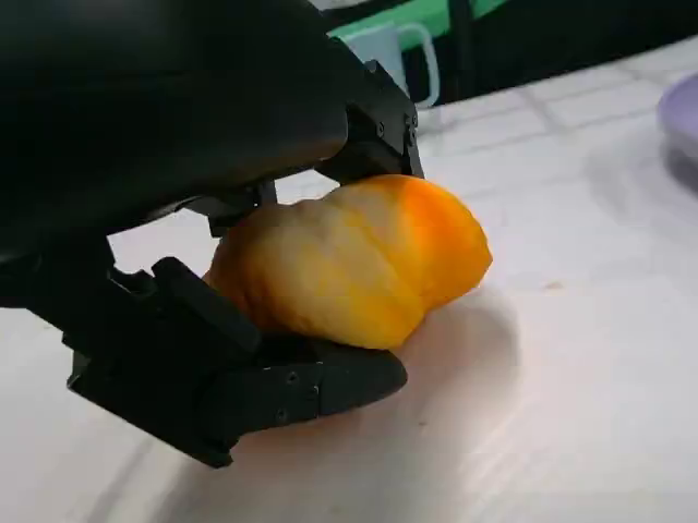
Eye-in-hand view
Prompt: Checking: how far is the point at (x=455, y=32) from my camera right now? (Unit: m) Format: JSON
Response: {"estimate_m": 0.468}

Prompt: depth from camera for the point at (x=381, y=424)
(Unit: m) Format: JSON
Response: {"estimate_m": 0.133}

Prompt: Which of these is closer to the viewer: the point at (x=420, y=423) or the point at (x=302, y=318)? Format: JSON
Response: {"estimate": "point at (x=302, y=318)"}

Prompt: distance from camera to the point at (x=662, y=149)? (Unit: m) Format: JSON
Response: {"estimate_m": 0.236}

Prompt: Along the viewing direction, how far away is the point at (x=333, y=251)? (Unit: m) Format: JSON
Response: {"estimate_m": 0.105}

